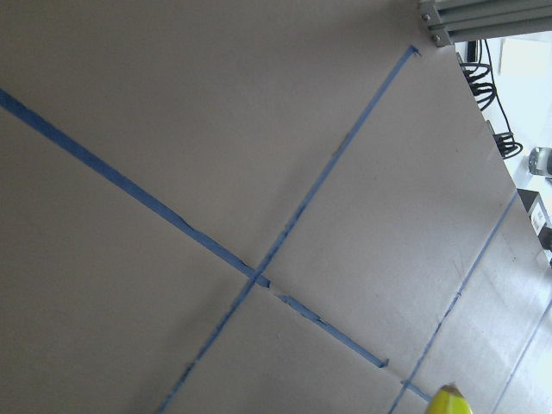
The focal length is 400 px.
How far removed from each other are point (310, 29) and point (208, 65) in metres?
0.120

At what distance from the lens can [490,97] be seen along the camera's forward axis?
0.642 meters

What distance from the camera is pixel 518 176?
928 millimetres

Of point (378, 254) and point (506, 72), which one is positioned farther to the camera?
point (506, 72)

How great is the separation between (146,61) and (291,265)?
10.05 inches

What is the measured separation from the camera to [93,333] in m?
0.341

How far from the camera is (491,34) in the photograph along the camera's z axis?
1.494 feet

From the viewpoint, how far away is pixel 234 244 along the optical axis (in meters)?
0.405

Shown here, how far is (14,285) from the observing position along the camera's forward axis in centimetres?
30.0

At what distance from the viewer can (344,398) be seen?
562mm

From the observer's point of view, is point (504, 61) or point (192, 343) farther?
point (504, 61)

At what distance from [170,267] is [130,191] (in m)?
0.081

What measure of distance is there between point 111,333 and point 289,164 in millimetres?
234

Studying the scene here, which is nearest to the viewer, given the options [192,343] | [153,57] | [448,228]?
[153,57]

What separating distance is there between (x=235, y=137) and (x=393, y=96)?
0.225 metres

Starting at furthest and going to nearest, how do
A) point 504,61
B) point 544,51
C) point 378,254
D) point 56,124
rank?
1. point 544,51
2. point 504,61
3. point 378,254
4. point 56,124

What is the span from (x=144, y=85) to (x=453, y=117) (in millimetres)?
437

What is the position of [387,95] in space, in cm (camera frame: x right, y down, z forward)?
(13.5, -13.8, 48.7)

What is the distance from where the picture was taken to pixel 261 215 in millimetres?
417

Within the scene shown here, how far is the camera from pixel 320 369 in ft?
1.705

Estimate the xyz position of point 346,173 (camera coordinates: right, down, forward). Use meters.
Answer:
(0.083, -0.042, 0.475)

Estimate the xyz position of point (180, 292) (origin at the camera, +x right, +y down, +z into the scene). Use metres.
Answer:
(-0.091, 0.079, 0.381)

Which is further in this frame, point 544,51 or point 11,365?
point 544,51
